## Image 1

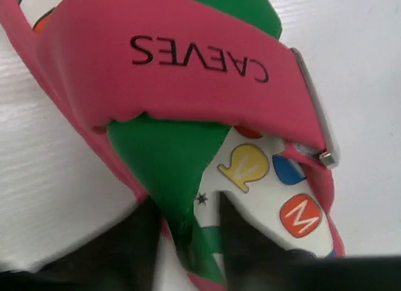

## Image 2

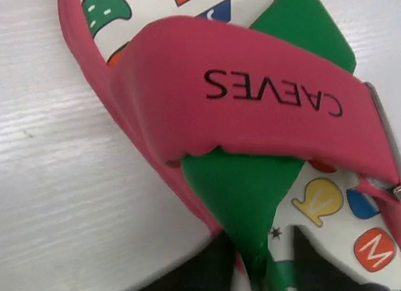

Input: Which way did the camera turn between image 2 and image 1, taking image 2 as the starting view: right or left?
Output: right
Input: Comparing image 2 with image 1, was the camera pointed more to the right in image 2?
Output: no
